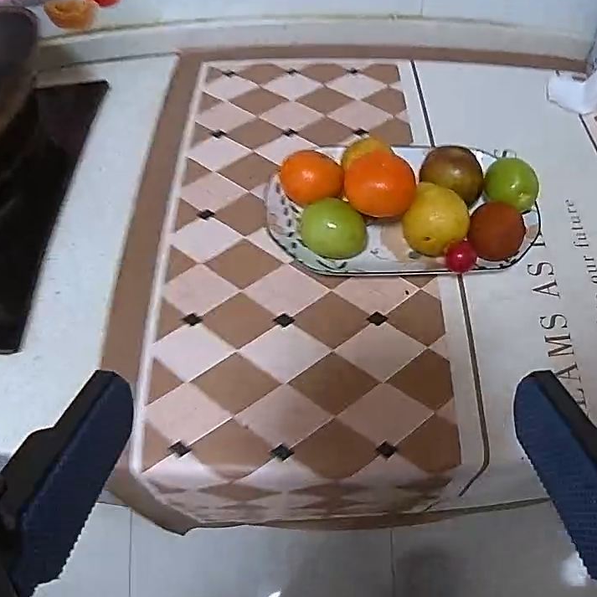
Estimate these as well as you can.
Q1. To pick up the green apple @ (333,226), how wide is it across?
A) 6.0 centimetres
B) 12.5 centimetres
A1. A

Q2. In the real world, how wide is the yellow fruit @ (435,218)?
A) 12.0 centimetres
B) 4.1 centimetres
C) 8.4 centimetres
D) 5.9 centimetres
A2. D

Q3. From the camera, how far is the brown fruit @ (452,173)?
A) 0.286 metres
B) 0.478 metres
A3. B

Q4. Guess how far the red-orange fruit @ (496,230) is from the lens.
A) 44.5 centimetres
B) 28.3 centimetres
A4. A

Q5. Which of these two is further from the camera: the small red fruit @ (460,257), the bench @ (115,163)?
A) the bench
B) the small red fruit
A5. A

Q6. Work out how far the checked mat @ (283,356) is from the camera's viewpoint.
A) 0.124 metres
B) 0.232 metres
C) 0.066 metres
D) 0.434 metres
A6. D

